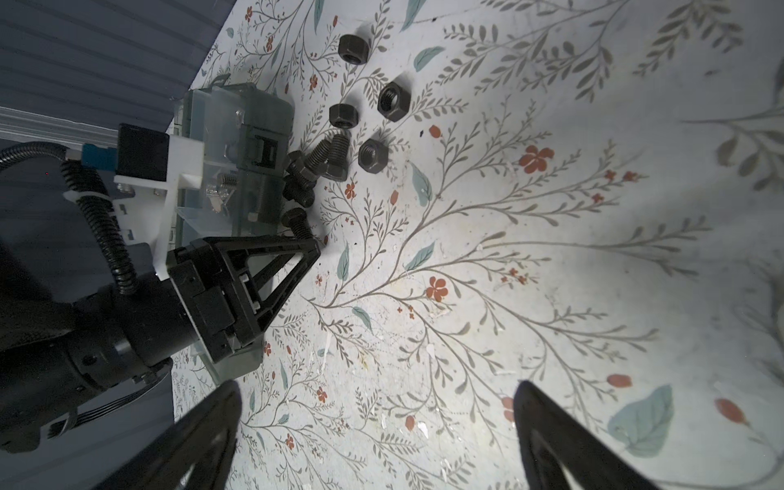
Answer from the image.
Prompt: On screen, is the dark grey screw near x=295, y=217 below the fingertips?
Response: No.

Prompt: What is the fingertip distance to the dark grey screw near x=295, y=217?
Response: About 20.0 cm.

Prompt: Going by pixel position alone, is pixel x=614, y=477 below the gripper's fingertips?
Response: Yes.

